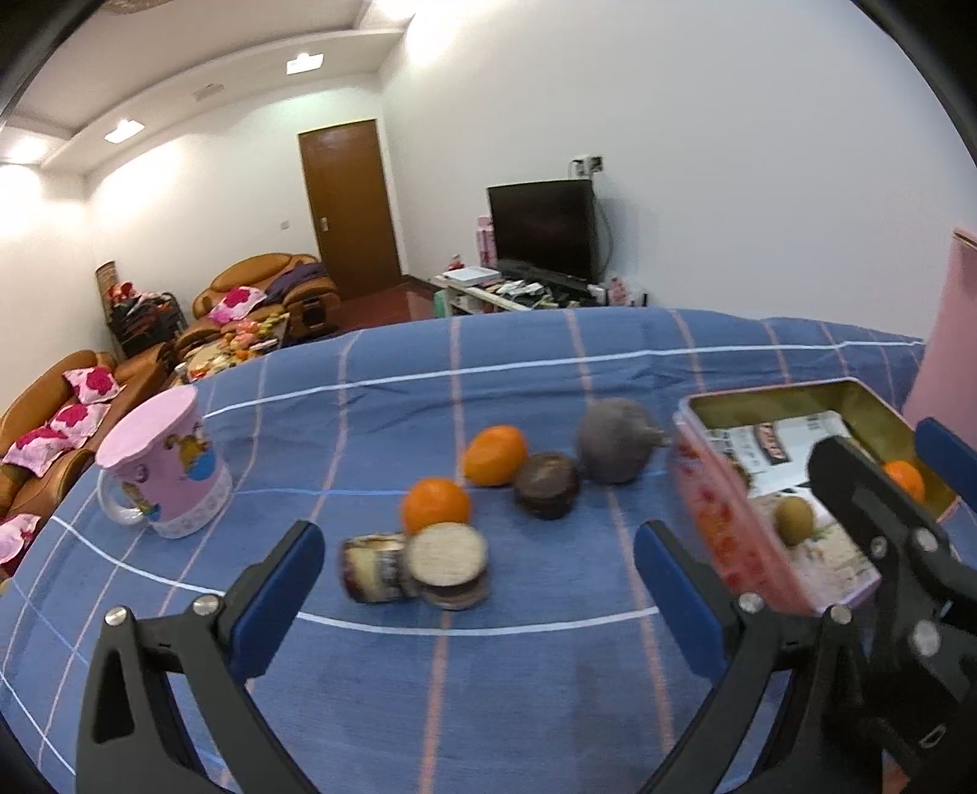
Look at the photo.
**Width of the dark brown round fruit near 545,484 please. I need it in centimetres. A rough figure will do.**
3 centimetres.

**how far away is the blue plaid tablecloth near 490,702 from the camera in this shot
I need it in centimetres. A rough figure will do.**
12 centimetres.

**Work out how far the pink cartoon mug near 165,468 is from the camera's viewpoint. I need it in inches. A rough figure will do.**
7 inches.

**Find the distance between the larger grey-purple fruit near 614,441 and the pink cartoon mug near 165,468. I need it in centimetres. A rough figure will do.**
28 centimetres.

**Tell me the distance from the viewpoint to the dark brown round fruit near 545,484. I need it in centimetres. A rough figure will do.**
19 centimetres.

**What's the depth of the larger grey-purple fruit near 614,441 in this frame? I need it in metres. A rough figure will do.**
0.19 metres.

